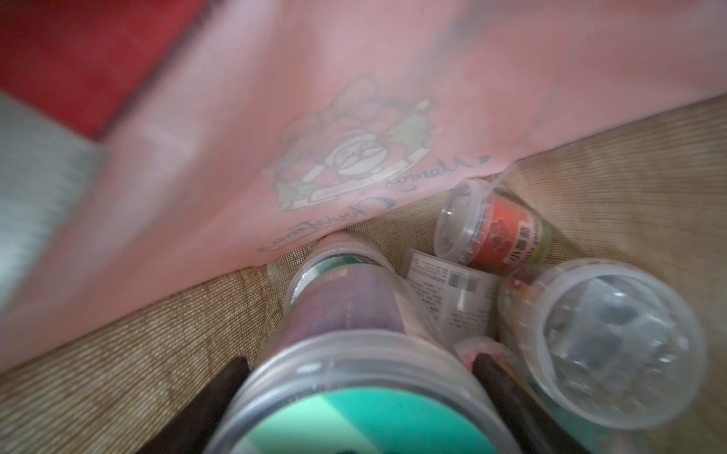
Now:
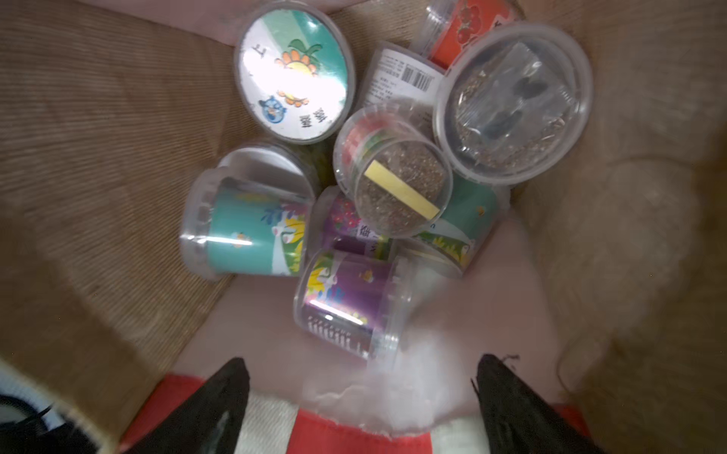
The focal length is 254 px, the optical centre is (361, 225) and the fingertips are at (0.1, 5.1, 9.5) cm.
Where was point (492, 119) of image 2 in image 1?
[590, 347]
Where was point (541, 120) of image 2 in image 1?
[646, 344]
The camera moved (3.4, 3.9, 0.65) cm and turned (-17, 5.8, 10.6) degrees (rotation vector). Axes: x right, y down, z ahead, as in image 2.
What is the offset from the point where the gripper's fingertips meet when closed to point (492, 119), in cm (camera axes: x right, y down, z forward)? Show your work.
Same point in image 1: (590, 347)
Lens distortion: small, but non-square pixels can throw off triangulation
Estimated depth ≈ 13.4 cm
Right of the camera ≈ 6.9 cm
Down from the camera ≈ -5.2 cm
From the fingertips = (right, down, depth) - fingertips = (6.9, -5.2, 13.4) - (0.1, 5.1, 9.5) = (6.8, -10.3, 3.9) cm
Would the fingertips close on that exact spot? no
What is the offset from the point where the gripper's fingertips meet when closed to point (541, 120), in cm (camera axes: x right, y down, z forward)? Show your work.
Same point in image 1: (646, 344)
Lens distortion: small, but non-square pixels can throw off triangulation
Estimated depth ≈ 13.0 cm
Right of the camera ≈ 9.2 cm
Down from the camera ≈ -5.0 cm
From the fingertips = (right, down, depth) - fingertips = (9.2, -5.0, 13.0) - (0.1, 5.1, 9.5) = (9.1, -10.1, 3.5) cm
Would the fingertips close on that exact spot? no
